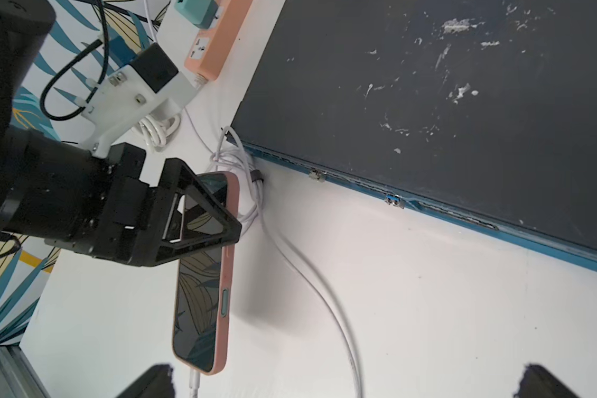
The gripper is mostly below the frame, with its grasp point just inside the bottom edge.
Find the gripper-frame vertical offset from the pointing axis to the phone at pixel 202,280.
Down by 10.8 centimeters.
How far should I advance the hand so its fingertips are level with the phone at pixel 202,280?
16.0 centimeters.
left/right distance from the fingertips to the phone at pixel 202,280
Left by 11.6 centimeters.
